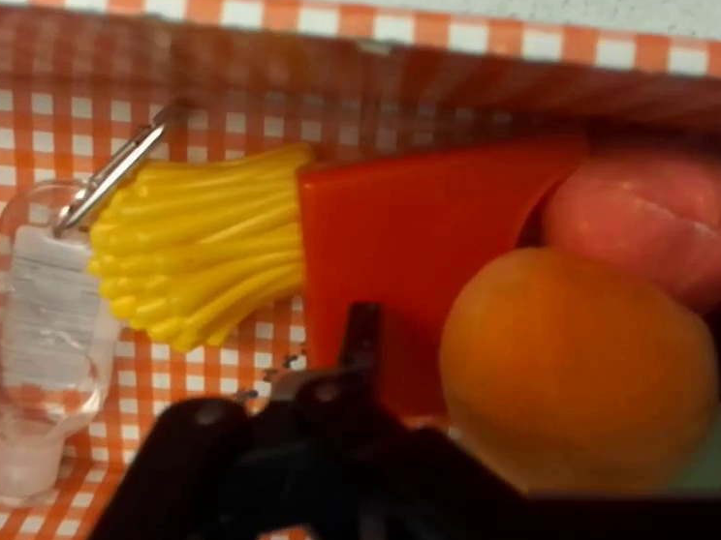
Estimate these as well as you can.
Input: Is the pink toy located at (655, 219) less than 6.3 cm away from where the picture was taken?
A: Yes
B: No
Output: B
Input: Which is closest to the camera between the orange ball located at (579, 369) and the surface at (161, 191)?
A: the orange ball located at (579, 369)
B: the surface at (161, 191)
Output: A
Input: Depth of the surface at (704, 7) minus depth of the surface at (708, 250)?
A: 3.5 cm
B: 1.9 cm
C: 6.6 cm
Output: A
Input: Which one is closer to the lens, the surface at (628, 160) or the surface at (185, 198), in this image?
A: the surface at (628, 160)
B: the surface at (185, 198)
Output: A
